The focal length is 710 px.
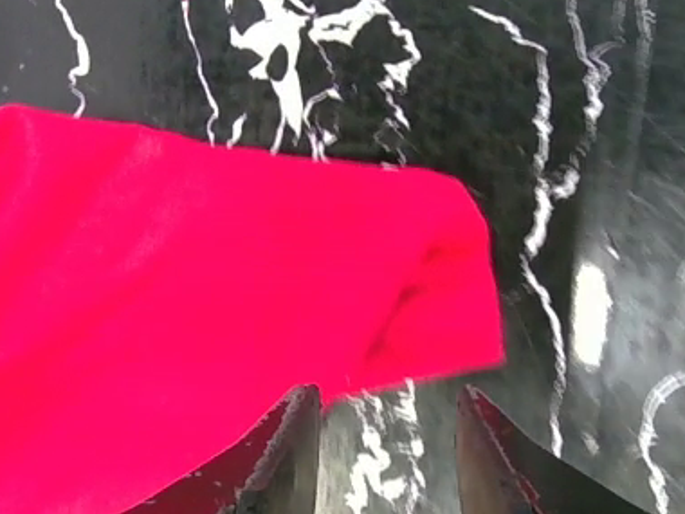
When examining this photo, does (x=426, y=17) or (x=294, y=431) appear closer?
(x=294, y=431)

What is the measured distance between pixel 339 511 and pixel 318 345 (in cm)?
5.9

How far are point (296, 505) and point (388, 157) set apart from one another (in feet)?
0.347

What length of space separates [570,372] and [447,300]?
1.58 inches

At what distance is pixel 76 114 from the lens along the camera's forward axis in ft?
0.699

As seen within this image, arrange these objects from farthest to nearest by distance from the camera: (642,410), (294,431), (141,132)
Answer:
(141,132)
(642,410)
(294,431)

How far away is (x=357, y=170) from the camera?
0.614ft

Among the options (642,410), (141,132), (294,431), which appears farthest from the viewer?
(141,132)

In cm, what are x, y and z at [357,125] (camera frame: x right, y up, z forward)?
(0.4, 3.5, 19.4)

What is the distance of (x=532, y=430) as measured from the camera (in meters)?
0.192

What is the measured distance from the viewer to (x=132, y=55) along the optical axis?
20.7 cm

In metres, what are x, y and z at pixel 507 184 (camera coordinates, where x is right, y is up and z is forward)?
(0.044, 0.019, 0.186)

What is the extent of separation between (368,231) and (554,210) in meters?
0.049

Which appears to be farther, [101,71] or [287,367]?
[101,71]

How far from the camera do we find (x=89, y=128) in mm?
201

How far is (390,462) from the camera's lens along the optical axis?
0.202 meters

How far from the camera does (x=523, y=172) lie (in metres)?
0.185

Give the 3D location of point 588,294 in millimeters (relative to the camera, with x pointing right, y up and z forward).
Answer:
(66, -10, 184)

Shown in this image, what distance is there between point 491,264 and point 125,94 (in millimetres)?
114

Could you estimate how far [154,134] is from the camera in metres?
0.204

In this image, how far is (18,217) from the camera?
0.197 meters
